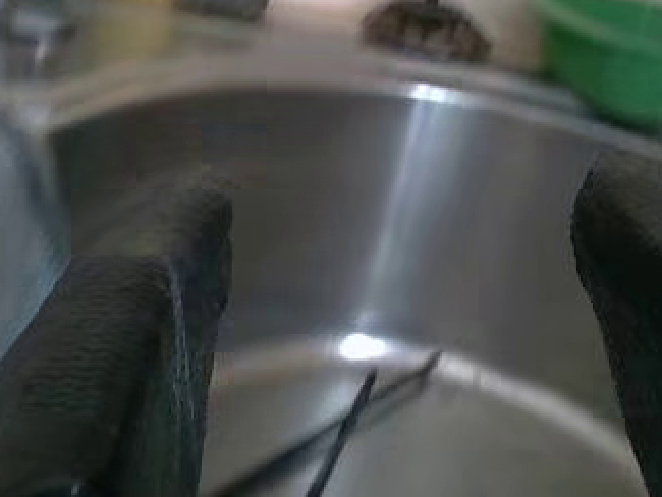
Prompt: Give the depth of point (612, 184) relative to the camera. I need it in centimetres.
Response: 9.2

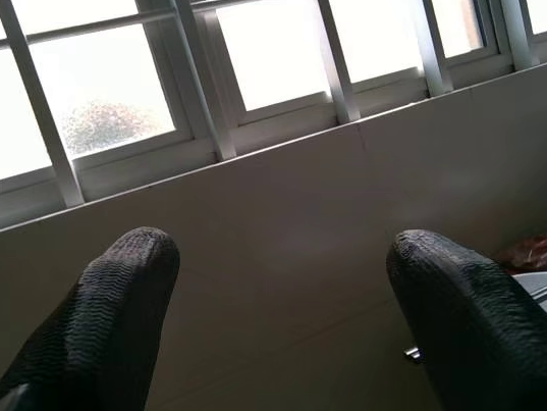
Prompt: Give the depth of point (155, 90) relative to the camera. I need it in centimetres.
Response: 51.8

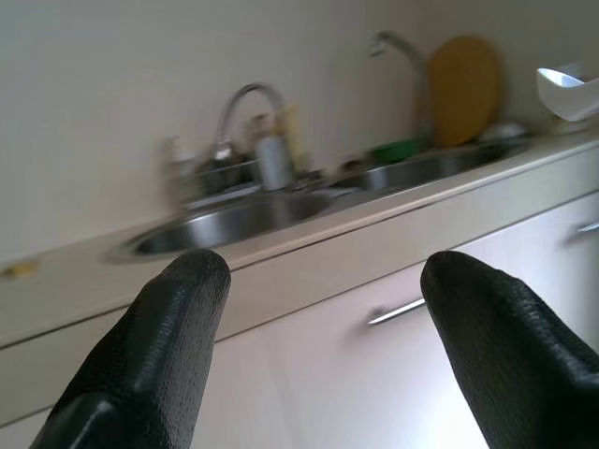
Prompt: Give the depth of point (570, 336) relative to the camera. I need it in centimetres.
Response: 6.0

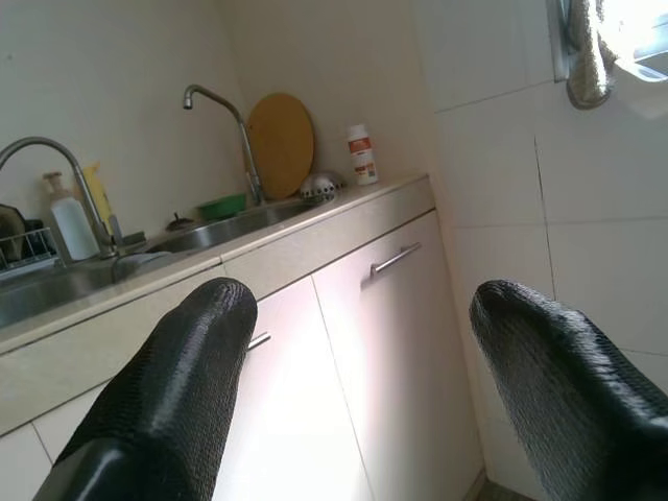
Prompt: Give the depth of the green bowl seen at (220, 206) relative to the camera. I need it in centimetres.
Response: 107.0

